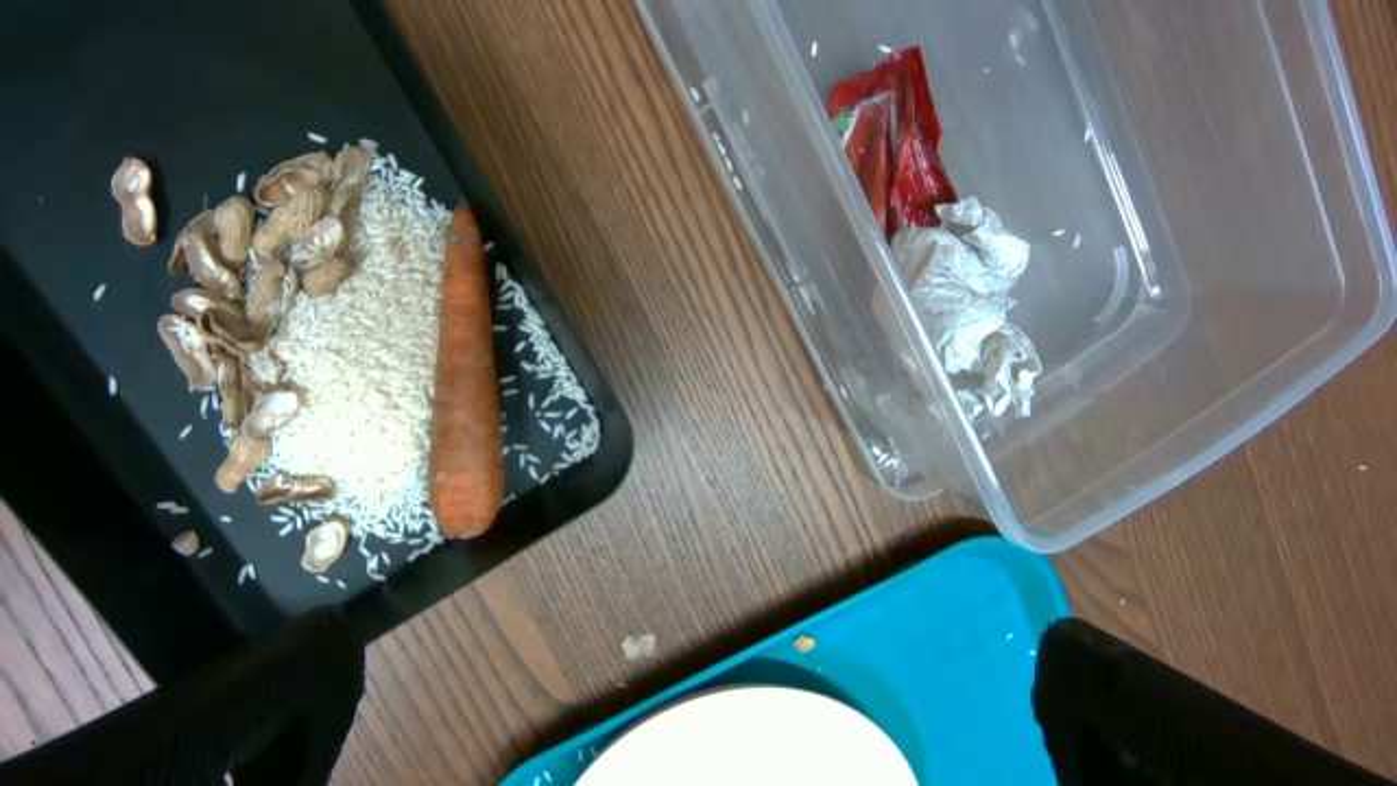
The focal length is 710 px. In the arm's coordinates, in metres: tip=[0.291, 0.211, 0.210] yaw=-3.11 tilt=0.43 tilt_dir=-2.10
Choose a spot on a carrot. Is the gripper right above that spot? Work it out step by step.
Carrot: at (463, 466)
Going straight down, the gripper lands at: (580, 428)
Error right in the picture ≈ -0.045 m
Error up in the picture ≈ -0.009 m
Picture right, in the arm's axes = (cos(yaw), sin(yaw)) = (cos(-3.11), sin(-3.11)) = (-1.000, -0.032)
Picture up, in the arm's axes = (-sin(yaw), cos(yaw)) = (0.032, -1.000)
Move = error right * picture right + error up * picture up = -0.045 * (-1.000, -0.032) + (-0.009) * (0.032, -1.000) = (0.045, 0.010) m
Target = tip + move = (0.291, 0.211) + (0.045, 0.010) = (0.336, 0.221) m
Length of the move = sqrt(0.045^2 + 0.010^2) = 0.046 m
Lined up (within 0.02 m)? 0.046 >= 0.02, so no
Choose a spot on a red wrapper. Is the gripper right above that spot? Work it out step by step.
Red wrapper: at (880, 99)
Going straight down, the gripper lands at: (580, 428)
Error right in the picture ≈ 0.120 m
Error up in the picture ≈ 0.137 m
Picture right, in the arm's axes = (cos(yaw), sin(yaw)) = (cos(-3.11), sin(-3.11)) = (-1.000, -0.032)
Picture up, in the arm's axes = (-sin(yaw), cos(yaw)) = (0.032, -1.000)
Move = error right * picture right + error up * picture up = 0.120 * (-1.000, -0.032) + 0.137 * (0.032, -1.000) = (-0.116, -0.141) m
Target = tip + move = (0.291, 0.211) + (-0.116, -0.141) = (0.175, 0.070) m
Length of the move = sqrt((-0.116)^2 + (-0.141)^2) = 0.183 m
Lined up (within 0.02 m)? 0.183 >= 0.02, so no
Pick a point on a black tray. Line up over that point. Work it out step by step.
Black tray: at (190, 86)
Going straight down, the gripper lands at: (580, 428)
Error right in the picture ≈ -0.140 m
Error up in the picture ≈ 0.128 m
Picture right, in the arm's axes = (cos(yaw), sin(yaw)) = (cos(-3.11), sin(-3.11)) = (-1.000, -0.032)
Picture up, in the arm's axes = (-sin(yaw), cos(yaw)) = (0.032, -1.000)
Move = error right * picture right + error up * picture up = -0.140 * (-1.000, -0.032) + 0.128 * (0.032, -1.000) = (0.144, -0.124) m
Target = tip + move = (0.291, 0.211) + (0.144, -0.124) = (0.435, 0.087) m
Length of the move = sqrt(0.144^2 + (-0.124)^2) = 0.190 m
Lined up before moving (within 0.02 m)? 0.190 >= 0.02, so no
